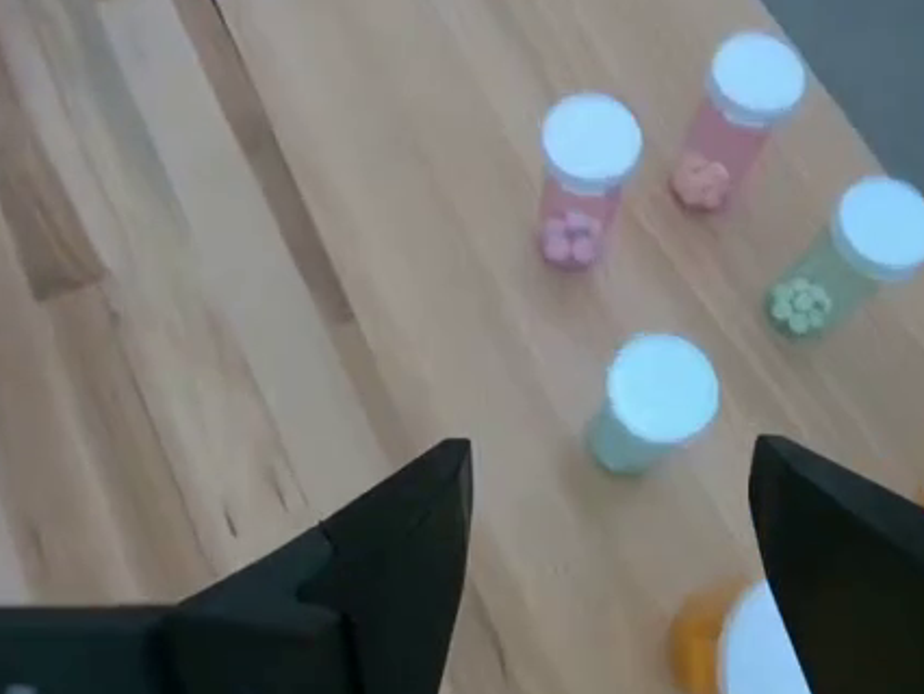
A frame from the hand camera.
**Would the white cap at <883, 217> have to shift to the right or to the left to be centred horizontally in the shot?
Options: left | right**
left

**To end up at the pink medicine bottle at <591, 131>, should the white cap at <883, 217> be nudged left or right?
Options: right | left**
left

**Is 42 mm of forward travel enough to carry the fingertips beyond the point where they line up with the pink medicine bottle at <591, 131>?
Options: Yes | No**
No

**Would a 54 mm advance along the gripper axis move the fingertips beyond the level of the white cap at <883, 217>?
Options: Yes | No**
No

**Which vertical direction in the frame moves the gripper toward the white cap at <883, 217>?
Options: up | down**
up

